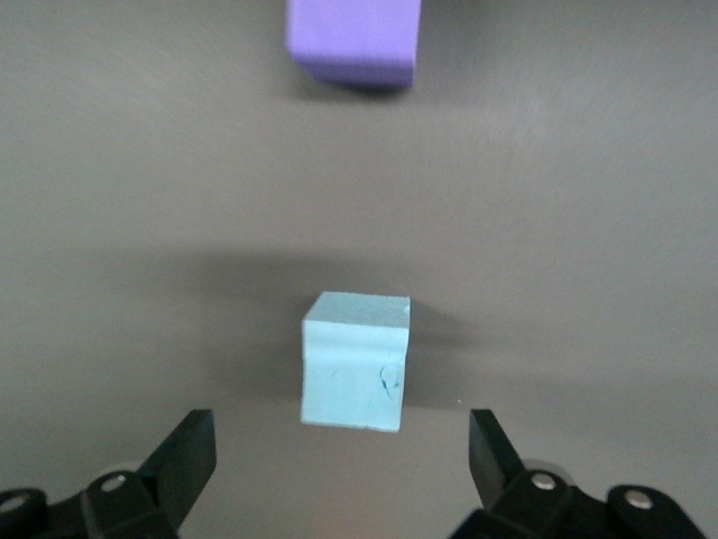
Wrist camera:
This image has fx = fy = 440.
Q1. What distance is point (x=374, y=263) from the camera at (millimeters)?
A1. roughly 287 mm

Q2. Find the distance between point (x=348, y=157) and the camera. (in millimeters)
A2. roughly 275 mm

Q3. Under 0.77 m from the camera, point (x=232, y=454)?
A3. yes

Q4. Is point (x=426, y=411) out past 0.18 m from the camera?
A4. yes

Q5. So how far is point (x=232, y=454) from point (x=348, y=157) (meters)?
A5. roughly 0.234 m

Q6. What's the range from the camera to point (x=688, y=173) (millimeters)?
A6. roughly 258 mm

